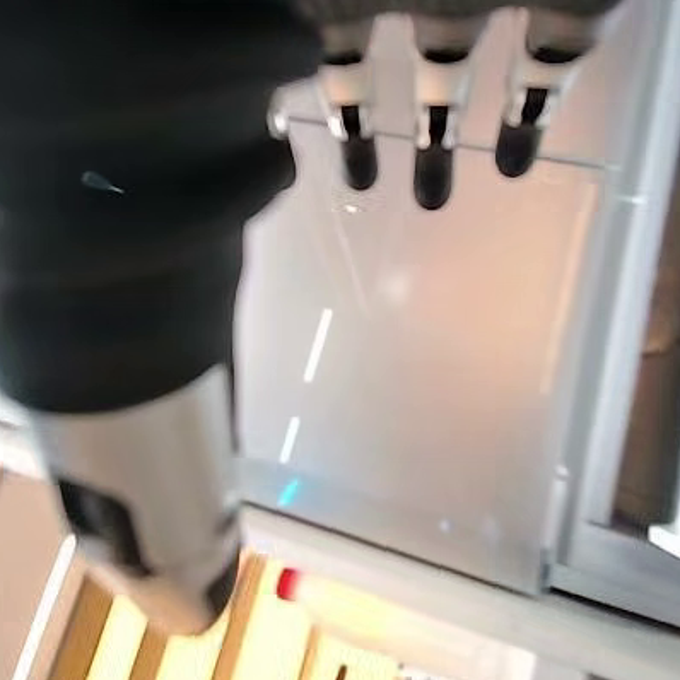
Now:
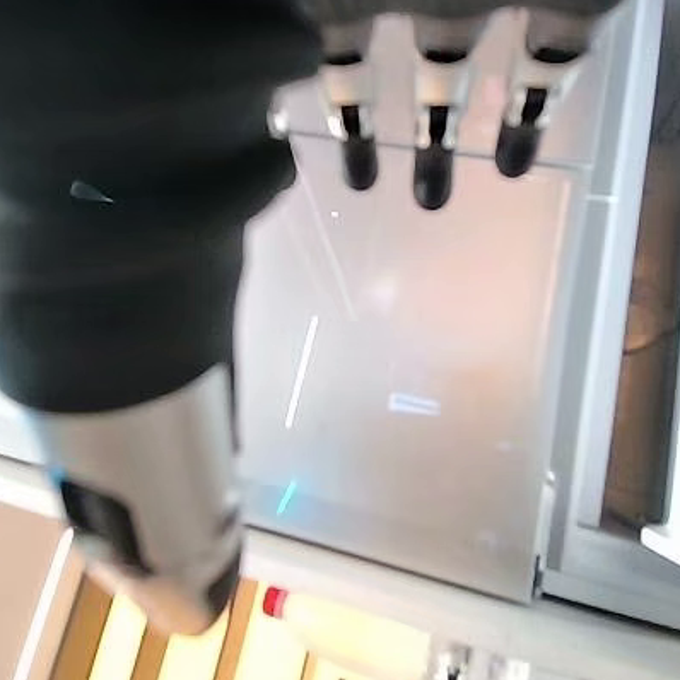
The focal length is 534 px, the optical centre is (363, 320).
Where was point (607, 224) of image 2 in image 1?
[631, 225]
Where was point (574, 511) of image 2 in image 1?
[584, 509]
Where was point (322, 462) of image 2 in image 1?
[336, 448]
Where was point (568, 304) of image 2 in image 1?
[588, 304]
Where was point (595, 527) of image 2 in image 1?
[605, 525]
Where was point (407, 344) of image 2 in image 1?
[425, 336]
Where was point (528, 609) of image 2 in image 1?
[535, 601]
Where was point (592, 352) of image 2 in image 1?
[609, 353]
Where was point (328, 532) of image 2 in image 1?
[341, 517]
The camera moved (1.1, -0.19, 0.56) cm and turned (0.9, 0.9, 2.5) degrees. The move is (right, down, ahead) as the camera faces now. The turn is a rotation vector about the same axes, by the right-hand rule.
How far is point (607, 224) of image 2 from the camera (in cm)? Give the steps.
Same point in image 1: (631, 225)
Lens distortion: small
Corrected for the turn = (631, 225) rotated by (-0.9, -0.9, -2.5) degrees = (616, 223)
Parallax in x = 616 - 607 = 9 px, too small to triangulate
Estimated depth ~ 55.9 cm
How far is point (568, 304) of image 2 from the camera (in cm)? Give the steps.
Same point in image 1: (588, 304)
Lens distortion: small
Corrected for the turn = (588, 304) rotated by (-0.9, -0.9, -2.5) degrees = (577, 303)
Parallax in x = 577 - 568 = 9 px, too small to triangulate
Estimated depth ~ 53.4 cm
